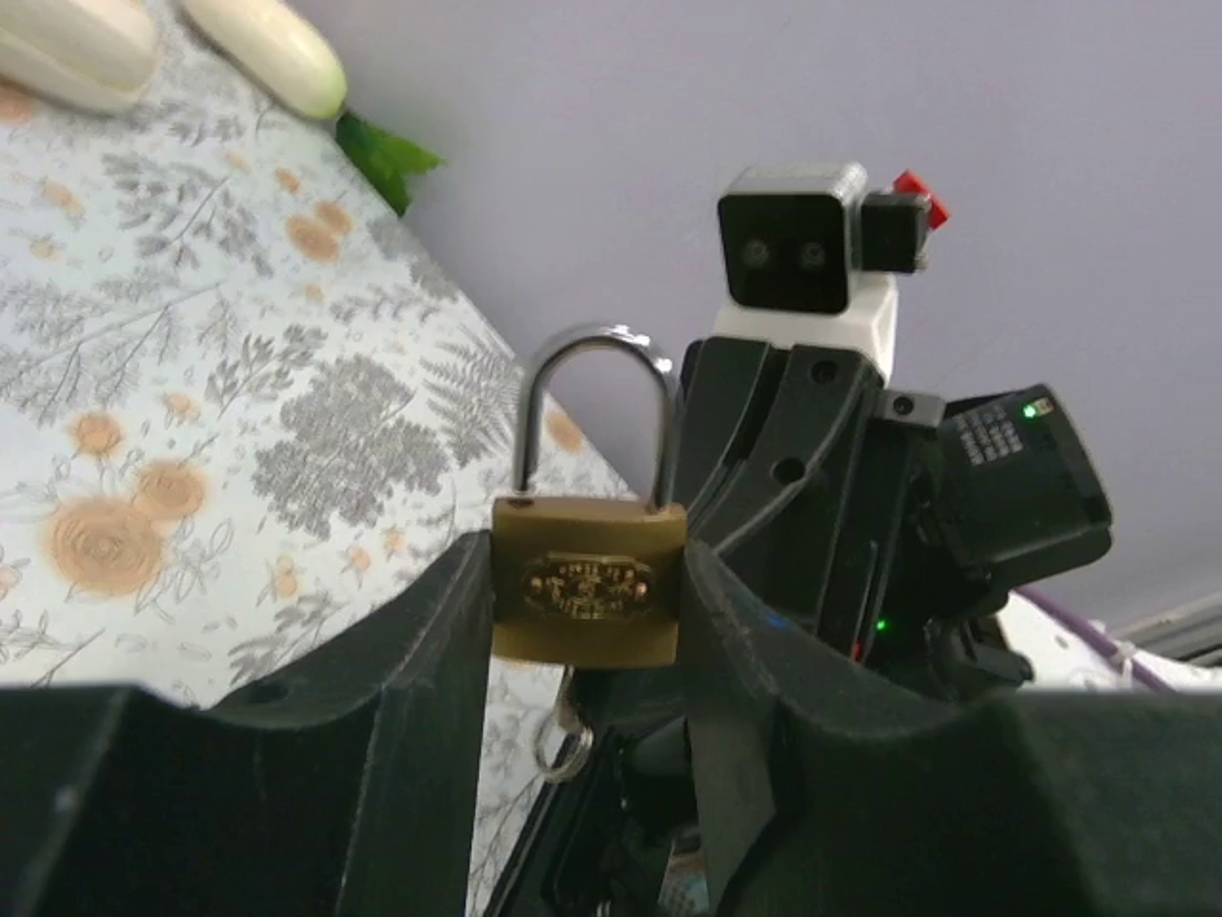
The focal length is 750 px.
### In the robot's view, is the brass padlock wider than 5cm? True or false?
false

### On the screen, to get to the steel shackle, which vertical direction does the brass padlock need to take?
up

